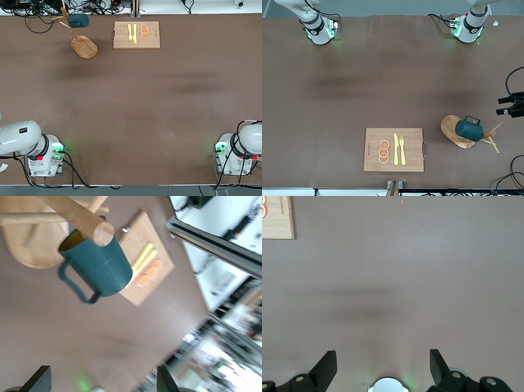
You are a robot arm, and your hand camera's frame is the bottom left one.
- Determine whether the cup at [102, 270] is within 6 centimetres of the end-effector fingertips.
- No
